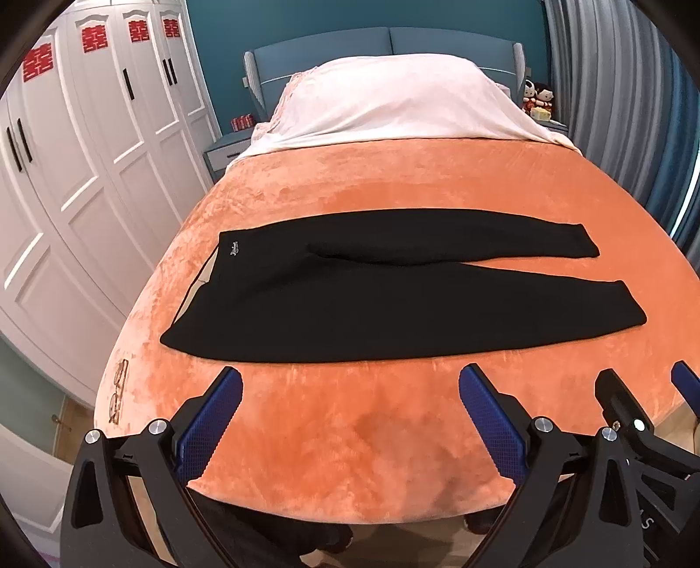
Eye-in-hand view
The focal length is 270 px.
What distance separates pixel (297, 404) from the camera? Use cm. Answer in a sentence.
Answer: The distance from the camera to pixel (297, 404) comes out to 34.6 cm.
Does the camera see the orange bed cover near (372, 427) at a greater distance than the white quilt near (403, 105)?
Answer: no
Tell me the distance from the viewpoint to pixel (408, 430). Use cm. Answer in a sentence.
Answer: Looking through the camera, pixel (408, 430) is about 30.6 cm away.
